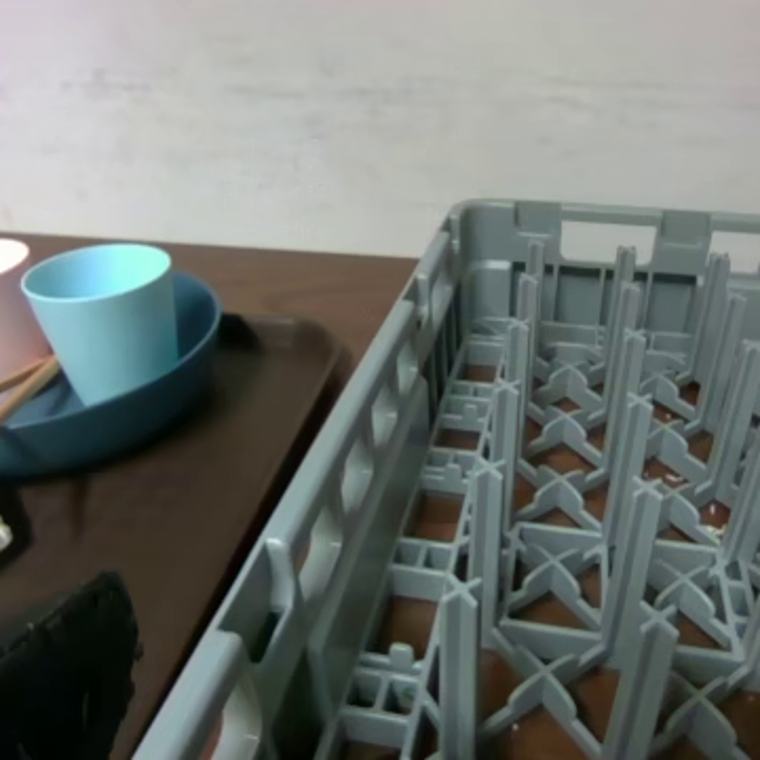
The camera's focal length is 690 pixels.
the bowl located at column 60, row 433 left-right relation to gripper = left
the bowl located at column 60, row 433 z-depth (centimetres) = 33.7
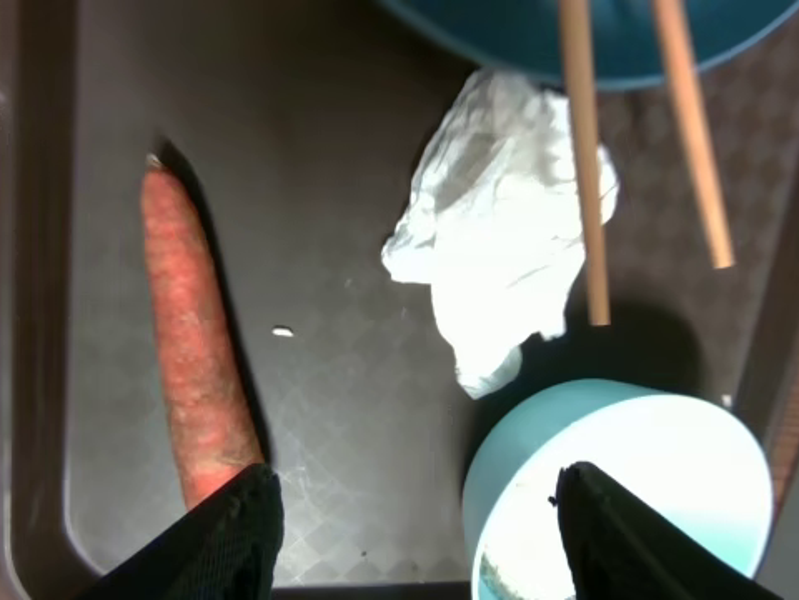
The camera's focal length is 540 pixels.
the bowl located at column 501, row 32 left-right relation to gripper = right
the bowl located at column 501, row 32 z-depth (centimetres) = 16.2
